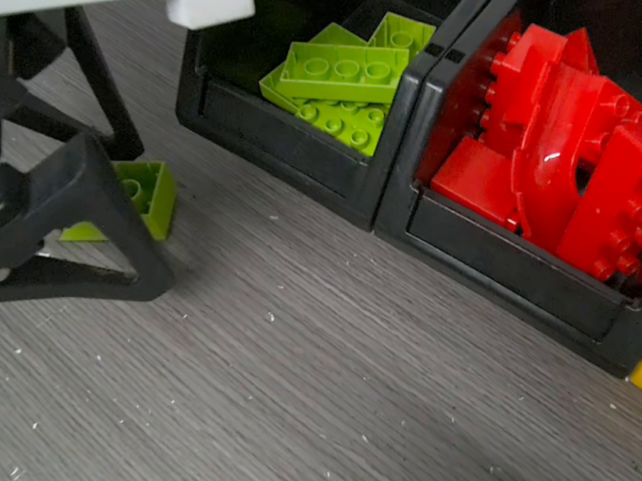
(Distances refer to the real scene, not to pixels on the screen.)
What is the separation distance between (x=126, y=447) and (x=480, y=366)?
0.153m

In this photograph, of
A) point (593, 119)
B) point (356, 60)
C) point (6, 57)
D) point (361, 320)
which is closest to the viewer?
point (6, 57)

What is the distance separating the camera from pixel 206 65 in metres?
0.267

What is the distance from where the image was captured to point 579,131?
0.196m

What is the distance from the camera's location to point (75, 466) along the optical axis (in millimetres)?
228

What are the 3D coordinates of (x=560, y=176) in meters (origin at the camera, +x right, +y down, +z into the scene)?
(0.100, -0.025, 0.199)

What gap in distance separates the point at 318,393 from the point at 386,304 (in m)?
0.050

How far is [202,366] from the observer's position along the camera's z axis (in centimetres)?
24.1

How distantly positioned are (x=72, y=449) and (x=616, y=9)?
32.6cm

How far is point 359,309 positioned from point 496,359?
0.068 meters

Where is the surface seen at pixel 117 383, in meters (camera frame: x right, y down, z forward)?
(-0.087, 0.060, 0.244)

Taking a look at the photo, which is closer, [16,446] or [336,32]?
[16,446]

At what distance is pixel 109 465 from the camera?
0.742ft

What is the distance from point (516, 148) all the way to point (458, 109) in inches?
1.15

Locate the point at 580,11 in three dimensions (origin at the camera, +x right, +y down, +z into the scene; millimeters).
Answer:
(145, -119, 267)

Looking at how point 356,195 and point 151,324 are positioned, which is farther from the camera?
point 151,324

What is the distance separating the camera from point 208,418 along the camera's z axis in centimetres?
22.9

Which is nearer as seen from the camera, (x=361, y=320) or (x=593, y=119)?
(x=593, y=119)

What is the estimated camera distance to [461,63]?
199 mm

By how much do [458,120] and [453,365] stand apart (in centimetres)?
10.1

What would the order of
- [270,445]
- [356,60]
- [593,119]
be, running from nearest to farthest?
[593,119] → [270,445] → [356,60]

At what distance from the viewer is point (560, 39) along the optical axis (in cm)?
21.2

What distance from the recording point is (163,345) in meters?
0.250
